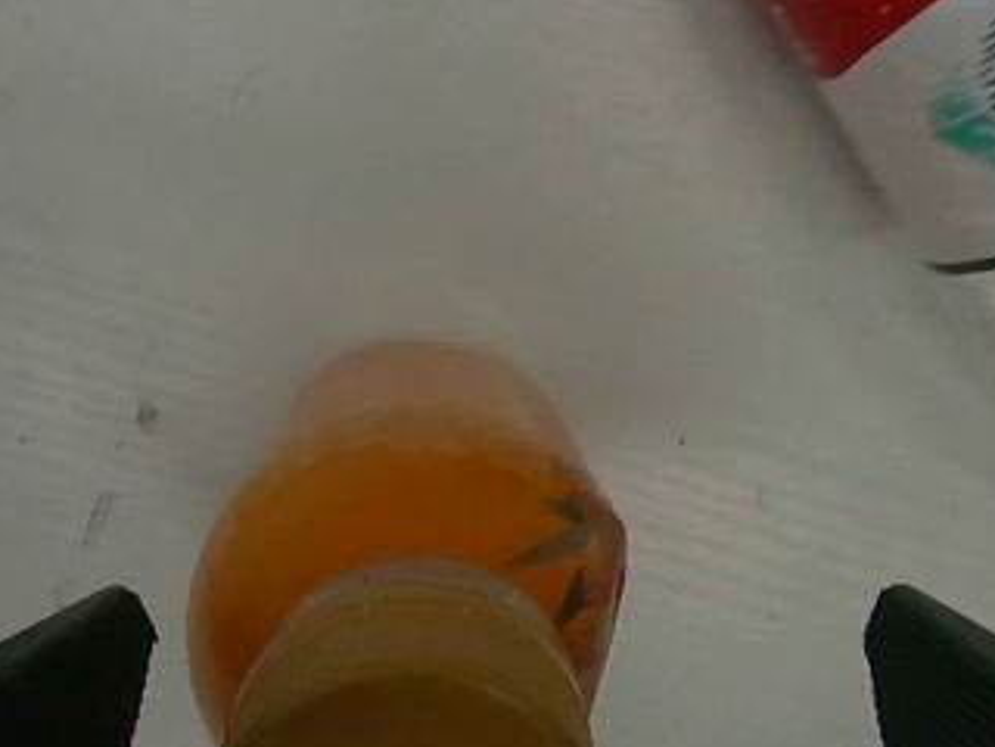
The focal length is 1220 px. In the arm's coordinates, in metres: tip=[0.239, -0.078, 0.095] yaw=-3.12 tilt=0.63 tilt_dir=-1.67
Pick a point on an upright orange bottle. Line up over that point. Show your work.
Upright orange bottle: pixel (408, 720)
Spot straight below the gripper: (491, 680)
Error right in the picture ≈ -0.009 m
Error up in the picture ≈ 0.007 m (measured parallel to the ground, though from here the point appears below the landing spot)
Picture right, in the arm's axes = (cos(yaw), sin(yaw)) = (cos(-3.12), sin(-3.12)) = (-1.000, -0.022)
Picture up, in the arm's axes = (-sin(yaw), cos(yaw)) = (0.022, -1.000)
Move = error right × picture right + error up × picture up = -0.009 × (-1.000, -0.022) + 0.007 × (0.022, -1.000) = (0.009, -0.007) m
Goal = tip + move = (0.239, -0.078) + (0.009, -0.007) = (0.248, -0.085) m
Length of the move = √(0.009² + (-0.007)²) = 0.011 m
Lined up to begin with (within 0.02 m)? 0.011 < 0.02, so yes
